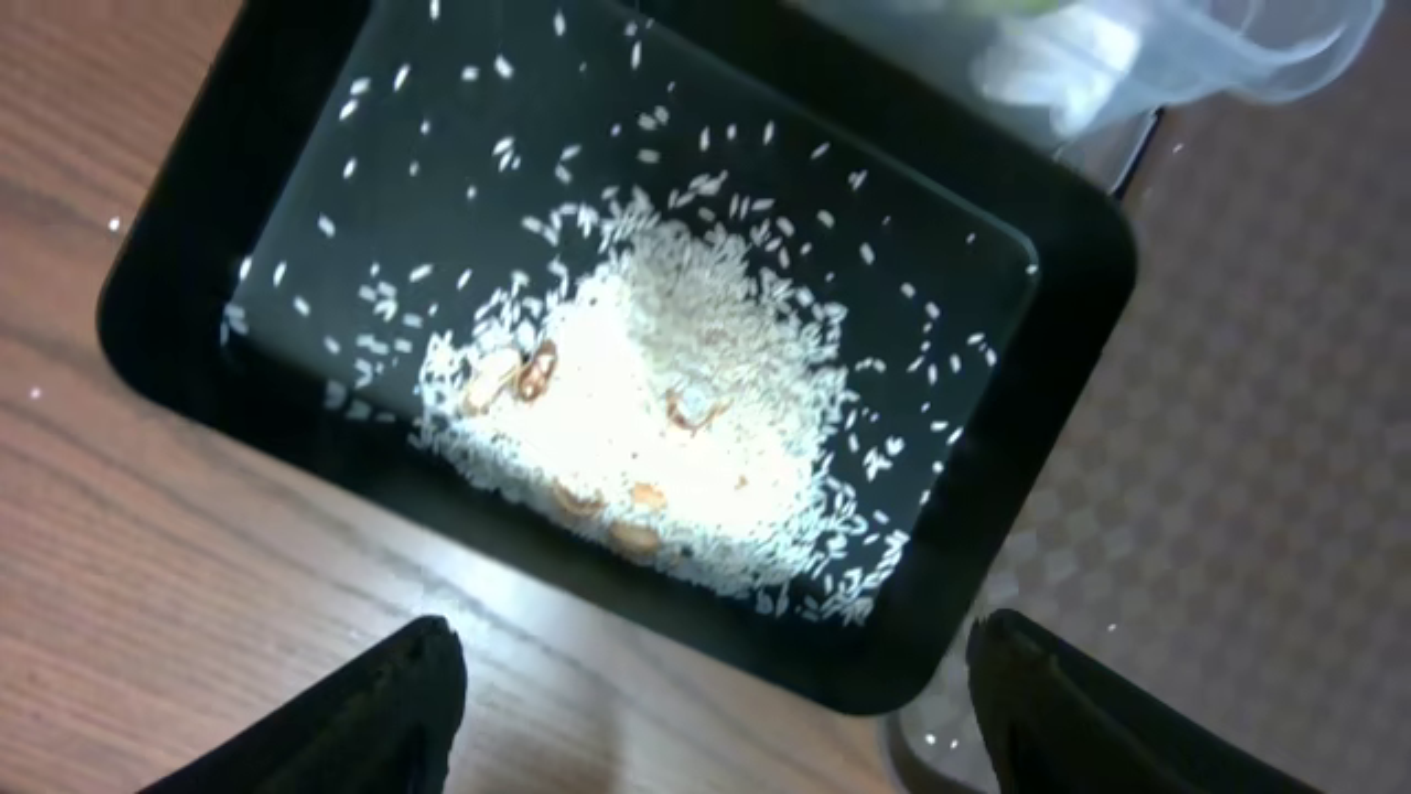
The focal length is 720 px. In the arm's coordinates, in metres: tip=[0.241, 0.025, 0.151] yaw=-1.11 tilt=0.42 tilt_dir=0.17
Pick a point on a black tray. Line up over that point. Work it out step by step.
Black tray: pixel (223, 331)
Where the gripper would land: (651, 469)
Offset right in the image ~ -0.140 m
Offset up in the image ~ 0.046 m
Image right, in the arm's axes = (cos(yaw), sin(yaw)) = (cos(-1.11), sin(-1.11)) = (0.445, -0.896)
Image up, in the arm's axes = (-sin(yaw), cos(yaw)) = (0.896, 0.445)
Move = offset right * image right + offset up * image up = -0.140 * (0.445, -0.896) + 0.046 * (0.896, 0.445) = (-0.021, 0.146) m
Goal = tip + move = (0.241, 0.025) + (-0.021, 0.146) = (0.220, 0.171) m
Length of the move = sqrt((-0.021)**2 + 0.146**2) = 0.148 m
Lined up already (within 0.02 m)? 0.148 >= 0.02, so no
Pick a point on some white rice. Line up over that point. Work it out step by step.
White rice: pixel (642, 420)
Where the gripper would land: (651, 469)
Offset right in the image ~ -0.003 m
Offset up in the image ~ 0.017 m
Image right, in the arm's axes = (cos(yaw), sin(yaw)) = (cos(-1.11), sin(-1.11)) = (0.445, -0.896)
Image up, in the arm's axes = (-sin(yaw), cos(yaw)) = (0.896, 0.445)
Move = offset right * image right + offset up * image up = -0.003 * (0.445, -0.896) + 0.017 * (0.896, 0.445) = (0.014, 0.010) m
Goal = tip + move = (0.241, 0.025) + (0.014, 0.010) = (0.255, 0.035) m
Length of the move = sqrt(0.014**2 + 0.010**2) = 0.017 m
Lined up already (within 0.02 m)? 0.017 < 0.02, so yes
